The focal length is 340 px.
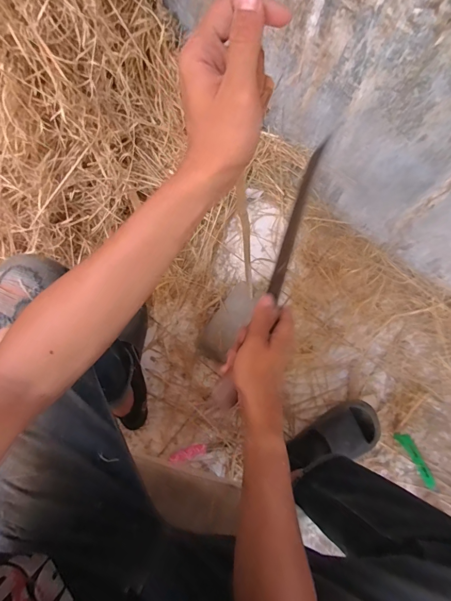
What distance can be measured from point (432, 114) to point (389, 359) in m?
0.579

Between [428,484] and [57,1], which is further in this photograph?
[428,484]

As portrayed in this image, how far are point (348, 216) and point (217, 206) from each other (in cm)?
39.3

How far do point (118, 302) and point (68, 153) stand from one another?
60.8cm

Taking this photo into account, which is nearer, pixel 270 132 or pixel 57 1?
pixel 57 1

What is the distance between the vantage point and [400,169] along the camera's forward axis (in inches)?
31.28

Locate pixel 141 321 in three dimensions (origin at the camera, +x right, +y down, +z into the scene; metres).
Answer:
(-0.222, 0.056, 0.898)

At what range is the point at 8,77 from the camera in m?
0.618

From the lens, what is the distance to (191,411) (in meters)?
0.873

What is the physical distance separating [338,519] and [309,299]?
56.0cm

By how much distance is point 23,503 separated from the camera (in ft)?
1.427

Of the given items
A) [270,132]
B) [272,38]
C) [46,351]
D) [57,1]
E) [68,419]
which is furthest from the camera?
[270,132]

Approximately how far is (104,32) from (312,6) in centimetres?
41.9

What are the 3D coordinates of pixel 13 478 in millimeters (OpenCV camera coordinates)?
(-270, 226, 433)

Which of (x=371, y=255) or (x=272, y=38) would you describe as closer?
(x=272, y=38)

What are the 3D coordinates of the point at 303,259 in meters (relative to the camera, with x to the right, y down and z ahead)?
(0.227, -0.120, 0.998)

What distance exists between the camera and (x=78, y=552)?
0.423 meters

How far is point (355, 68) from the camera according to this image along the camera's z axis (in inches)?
27.34

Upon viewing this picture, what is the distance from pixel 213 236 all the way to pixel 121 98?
15.98 inches

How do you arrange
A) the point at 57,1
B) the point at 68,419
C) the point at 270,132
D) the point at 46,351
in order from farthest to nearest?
the point at 270,132 > the point at 57,1 > the point at 68,419 > the point at 46,351

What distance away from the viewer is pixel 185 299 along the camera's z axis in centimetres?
95.5

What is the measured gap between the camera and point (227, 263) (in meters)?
1.000

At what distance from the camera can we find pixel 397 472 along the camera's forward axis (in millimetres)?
835
